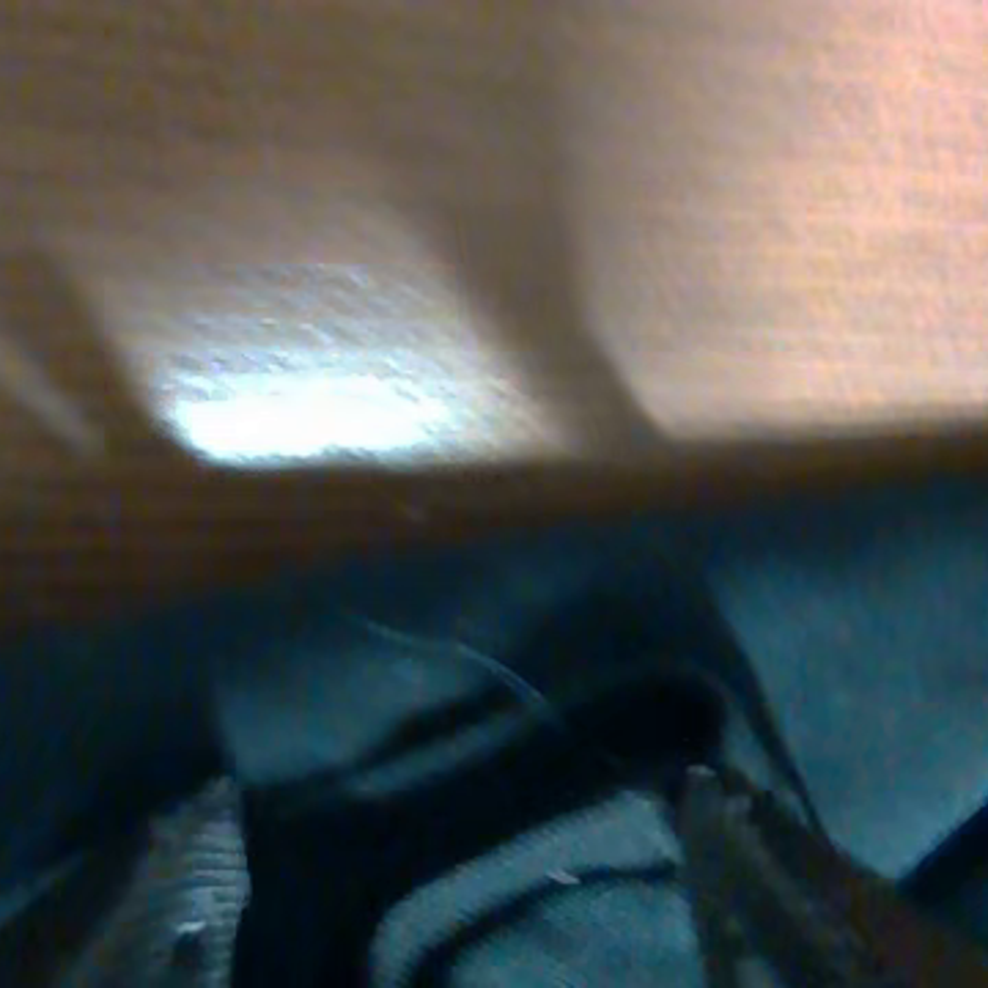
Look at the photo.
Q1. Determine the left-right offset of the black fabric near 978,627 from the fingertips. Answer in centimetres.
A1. 7.9 centimetres to the right

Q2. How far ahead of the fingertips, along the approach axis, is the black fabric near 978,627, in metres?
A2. approx. 0.040 metres

